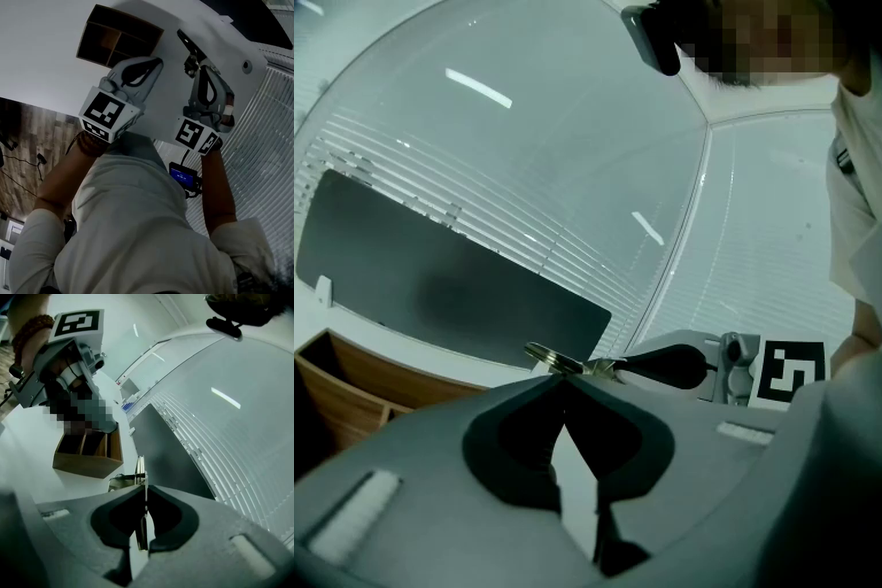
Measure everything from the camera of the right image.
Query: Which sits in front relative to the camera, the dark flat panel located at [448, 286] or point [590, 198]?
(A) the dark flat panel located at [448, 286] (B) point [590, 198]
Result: A
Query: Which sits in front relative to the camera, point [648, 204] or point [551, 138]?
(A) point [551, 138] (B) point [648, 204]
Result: A
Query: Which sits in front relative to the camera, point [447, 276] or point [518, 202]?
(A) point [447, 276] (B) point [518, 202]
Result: A
